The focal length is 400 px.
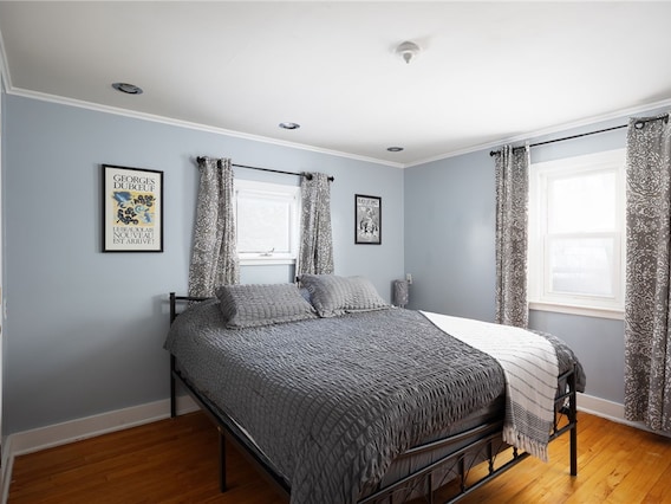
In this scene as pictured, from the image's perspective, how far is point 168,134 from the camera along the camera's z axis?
10.8 ft

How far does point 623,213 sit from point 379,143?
217 cm

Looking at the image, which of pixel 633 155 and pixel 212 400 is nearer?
pixel 212 400

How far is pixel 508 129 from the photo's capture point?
11.4 feet

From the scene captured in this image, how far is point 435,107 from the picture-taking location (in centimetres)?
295

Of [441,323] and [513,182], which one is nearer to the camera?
[441,323]

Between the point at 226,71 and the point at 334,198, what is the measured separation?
6.69ft

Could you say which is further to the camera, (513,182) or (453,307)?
(453,307)

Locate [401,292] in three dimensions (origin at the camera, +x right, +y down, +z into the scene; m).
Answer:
(0.76, 0.47, 4.57)

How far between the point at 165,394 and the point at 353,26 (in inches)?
119

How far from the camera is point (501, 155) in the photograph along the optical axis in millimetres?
3719

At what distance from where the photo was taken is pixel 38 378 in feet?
9.22

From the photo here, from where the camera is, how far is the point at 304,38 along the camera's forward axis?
2.03 metres

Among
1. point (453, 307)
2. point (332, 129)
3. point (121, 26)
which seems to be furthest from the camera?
point (453, 307)

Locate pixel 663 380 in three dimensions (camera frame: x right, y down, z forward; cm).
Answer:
(226, 88, 268)

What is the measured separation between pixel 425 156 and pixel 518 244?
4.87 ft

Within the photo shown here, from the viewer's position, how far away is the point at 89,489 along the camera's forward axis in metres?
2.31

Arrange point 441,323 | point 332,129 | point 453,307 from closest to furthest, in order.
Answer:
1. point 441,323
2. point 332,129
3. point 453,307

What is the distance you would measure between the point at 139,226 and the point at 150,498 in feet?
6.16

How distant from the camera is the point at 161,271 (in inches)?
129

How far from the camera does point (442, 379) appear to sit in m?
1.72

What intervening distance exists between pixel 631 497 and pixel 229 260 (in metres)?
3.13

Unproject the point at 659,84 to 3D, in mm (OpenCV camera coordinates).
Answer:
(2099, -1082, 2515)
